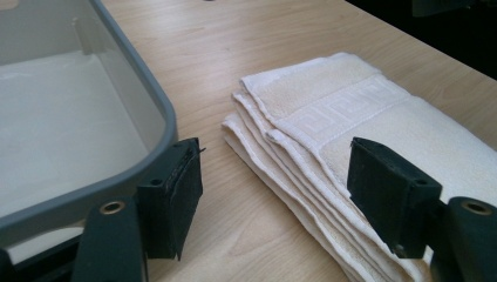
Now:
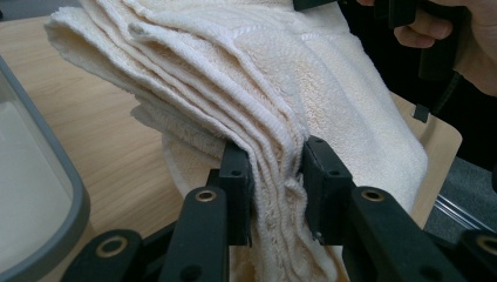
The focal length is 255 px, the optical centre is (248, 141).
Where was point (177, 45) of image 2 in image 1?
moved
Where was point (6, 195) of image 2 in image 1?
[91, 135]
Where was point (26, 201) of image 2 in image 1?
[107, 142]
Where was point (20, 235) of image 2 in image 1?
[102, 172]
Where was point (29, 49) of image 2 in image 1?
[112, 12]
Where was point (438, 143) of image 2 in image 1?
out of view
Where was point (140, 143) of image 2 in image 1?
[211, 103]
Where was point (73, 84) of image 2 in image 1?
[149, 43]
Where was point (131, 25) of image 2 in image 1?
moved
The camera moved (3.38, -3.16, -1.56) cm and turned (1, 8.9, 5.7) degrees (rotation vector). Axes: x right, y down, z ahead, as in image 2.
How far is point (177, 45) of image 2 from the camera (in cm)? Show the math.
In image 1: it moved, so can't triangulate
Depth by eye ≈ 8.3 cm
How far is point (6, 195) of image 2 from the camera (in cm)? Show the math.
In image 1: (91, 135)
Lens distortion: small
Without the rotation = (91, 135) rotated by (-1, -8.9, -5.7) degrees = (31, 159)
Parallax in y = 159 − 195 = -36 px
Pixels from centre = 159 − 141 = 18 px
Depth = (focal length × move down − pixels from centre × move ahead) ÷ parallax = (255 × (-3.16) − 18 × (-1.56)) ÷ (-36) = (-805.8 − (-28.08)) ÷ (-36) = -777.72 ÷ (-36) = 21.6 cm
